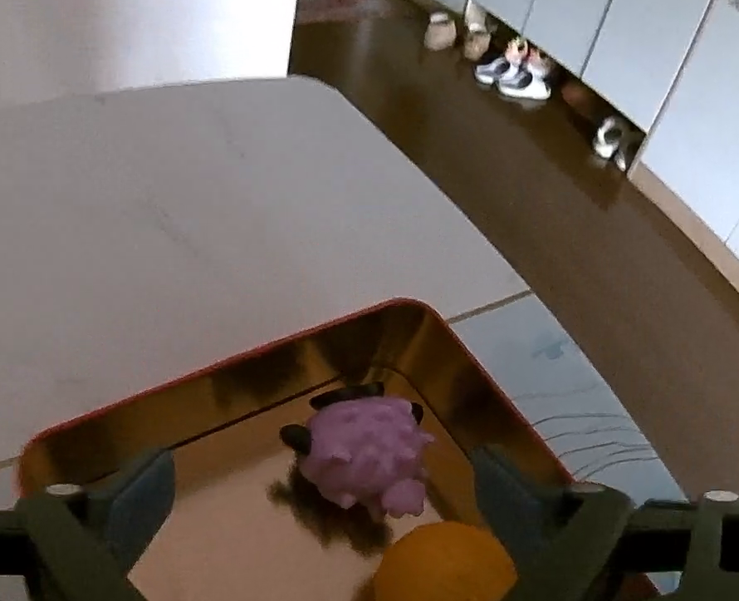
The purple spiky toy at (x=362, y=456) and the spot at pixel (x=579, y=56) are 210.3 cm apart.
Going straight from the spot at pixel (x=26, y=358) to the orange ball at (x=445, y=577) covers 22.6 cm.
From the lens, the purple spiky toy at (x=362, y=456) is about 22.9 cm away.
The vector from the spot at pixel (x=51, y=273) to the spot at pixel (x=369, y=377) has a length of 18.7 cm.
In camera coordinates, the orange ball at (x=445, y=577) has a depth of 19.9 cm.
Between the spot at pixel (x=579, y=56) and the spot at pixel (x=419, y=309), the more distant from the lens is the spot at pixel (x=579, y=56).
